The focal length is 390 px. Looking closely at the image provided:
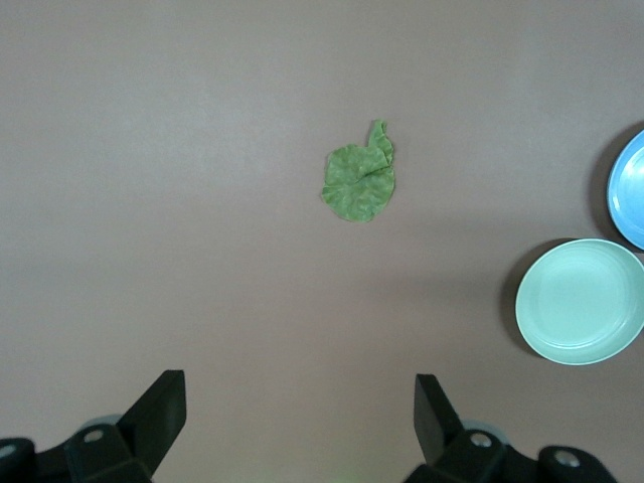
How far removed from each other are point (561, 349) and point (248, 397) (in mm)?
512

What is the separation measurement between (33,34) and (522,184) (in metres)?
0.751

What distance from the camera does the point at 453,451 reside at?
0.102 metres

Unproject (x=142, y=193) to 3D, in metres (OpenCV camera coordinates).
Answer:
(-0.283, -0.081, 0.601)

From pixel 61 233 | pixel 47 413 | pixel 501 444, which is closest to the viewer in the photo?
pixel 501 444

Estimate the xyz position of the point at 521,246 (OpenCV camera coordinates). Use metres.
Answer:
(0.301, 0.000, 0.595)

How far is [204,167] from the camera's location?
0.591m

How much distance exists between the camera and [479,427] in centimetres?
65.1

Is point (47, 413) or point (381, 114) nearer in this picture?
point (381, 114)

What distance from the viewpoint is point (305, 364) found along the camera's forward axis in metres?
0.641

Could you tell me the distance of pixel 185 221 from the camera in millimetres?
606

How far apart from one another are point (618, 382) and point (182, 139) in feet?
2.596

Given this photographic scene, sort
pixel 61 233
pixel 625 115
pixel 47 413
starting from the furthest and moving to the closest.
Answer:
pixel 47 413 > pixel 61 233 > pixel 625 115

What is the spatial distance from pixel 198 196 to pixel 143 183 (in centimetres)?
8.8

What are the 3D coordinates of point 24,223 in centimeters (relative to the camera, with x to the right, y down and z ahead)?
(-47.9, -3.5, 61.5)

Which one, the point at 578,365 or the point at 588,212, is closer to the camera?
the point at 588,212

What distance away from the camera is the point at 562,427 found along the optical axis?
64.5 cm

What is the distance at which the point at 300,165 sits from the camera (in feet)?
1.921

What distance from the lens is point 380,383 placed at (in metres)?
0.642

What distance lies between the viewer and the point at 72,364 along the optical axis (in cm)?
65.6

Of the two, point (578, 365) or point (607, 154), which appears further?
point (578, 365)

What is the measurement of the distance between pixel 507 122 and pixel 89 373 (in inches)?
30.82

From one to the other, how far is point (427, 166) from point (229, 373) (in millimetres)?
459
